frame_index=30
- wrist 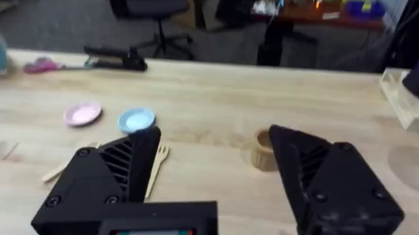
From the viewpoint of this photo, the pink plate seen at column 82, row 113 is 55.2 centimetres away.
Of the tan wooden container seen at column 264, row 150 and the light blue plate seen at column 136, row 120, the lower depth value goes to the tan wooden container.
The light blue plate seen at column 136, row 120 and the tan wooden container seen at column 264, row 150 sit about 29.0 centimetres from each other.
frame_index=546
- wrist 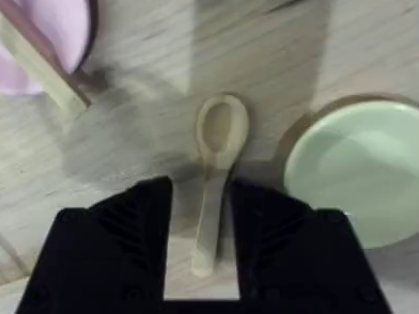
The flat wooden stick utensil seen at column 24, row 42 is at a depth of 17.0 centimetres.
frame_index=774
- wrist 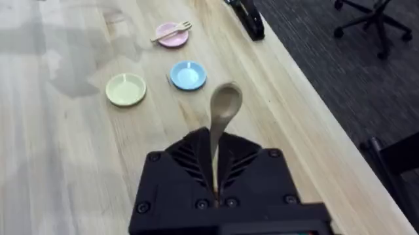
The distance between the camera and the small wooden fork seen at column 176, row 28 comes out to 58.6 centimetres.
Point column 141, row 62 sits 54.3 centimetres from the camera.
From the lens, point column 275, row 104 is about 53.3 centimetres away.
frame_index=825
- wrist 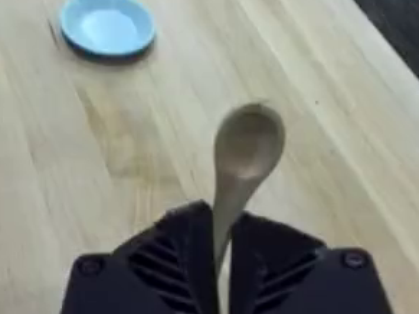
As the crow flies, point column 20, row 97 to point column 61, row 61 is 4.9 centimetres.
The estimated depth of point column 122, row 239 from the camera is 33.9 centimetres.
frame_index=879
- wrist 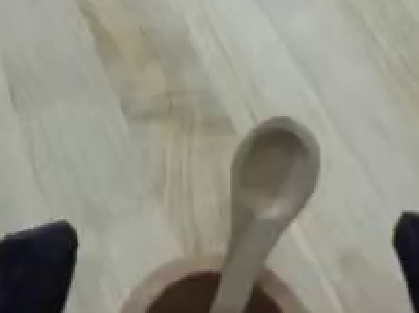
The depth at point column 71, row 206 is 29.2 centimetres.
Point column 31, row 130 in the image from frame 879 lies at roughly 31.5 centimetres from the camera.
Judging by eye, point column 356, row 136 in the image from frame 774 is 153.1 centimetres from the camera.
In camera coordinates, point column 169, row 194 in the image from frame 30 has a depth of 40.9 centimetres.
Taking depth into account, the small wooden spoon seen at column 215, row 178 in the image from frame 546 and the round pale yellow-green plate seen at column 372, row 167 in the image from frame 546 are 7.9 centimetres apart.
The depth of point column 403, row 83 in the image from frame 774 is 180.2 centimetres.
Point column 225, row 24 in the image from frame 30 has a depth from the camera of 304.2 centimetres.
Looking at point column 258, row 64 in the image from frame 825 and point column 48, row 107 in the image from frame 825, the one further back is point column 258, row 64 in the image from frame 825.
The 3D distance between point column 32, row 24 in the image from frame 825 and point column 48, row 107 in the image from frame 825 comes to 9.0 centimetres.
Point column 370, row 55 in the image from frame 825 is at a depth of 51.4 centimetres.
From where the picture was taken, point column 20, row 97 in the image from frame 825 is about 39.1 centimetres away.
